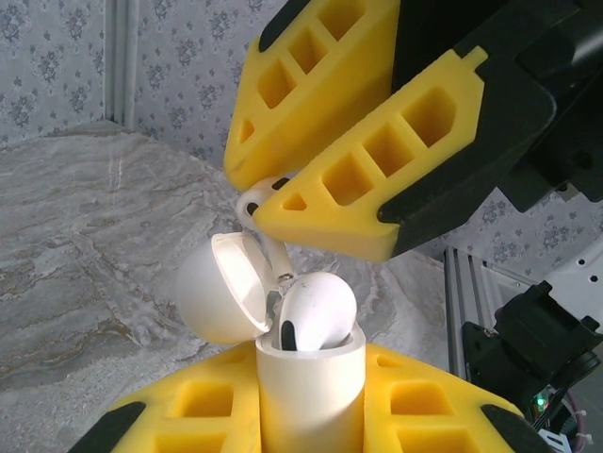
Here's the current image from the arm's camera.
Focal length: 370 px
What's the camera depth reading for point (314, 90)? Measure in centimetres. Return JSON.
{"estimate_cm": 9.3}
Q: distance between point (314, 90) and point (120, 59)? Measure in centimetres. Return JSON.
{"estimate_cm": 79.0}
I'd like to know which is nearer the camera: point (551, 31) or point (45, 296). Return JSON.
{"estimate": "point (551, 31)"}
